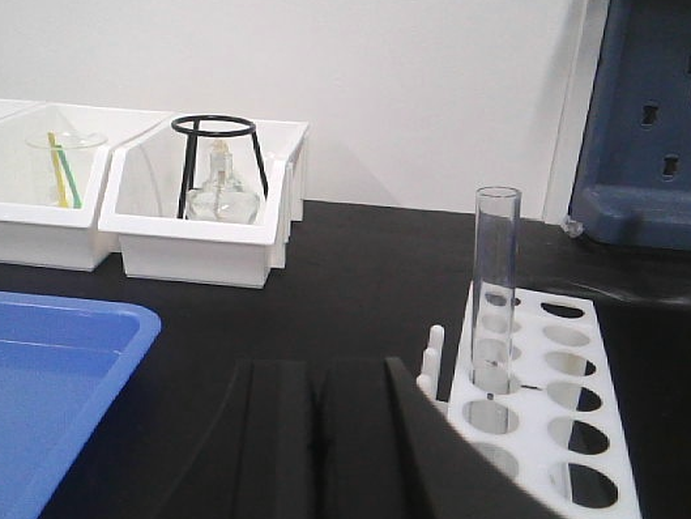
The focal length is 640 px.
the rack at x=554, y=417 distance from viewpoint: 271 millimeters
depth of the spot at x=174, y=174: 684 millimeters
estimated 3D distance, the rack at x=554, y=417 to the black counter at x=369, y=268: 370 millimeters
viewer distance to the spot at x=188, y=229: 534 millimeters
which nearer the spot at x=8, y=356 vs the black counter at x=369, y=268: The spot at x=8, y=356
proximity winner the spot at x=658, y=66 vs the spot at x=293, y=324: The spot at x=293, y=324
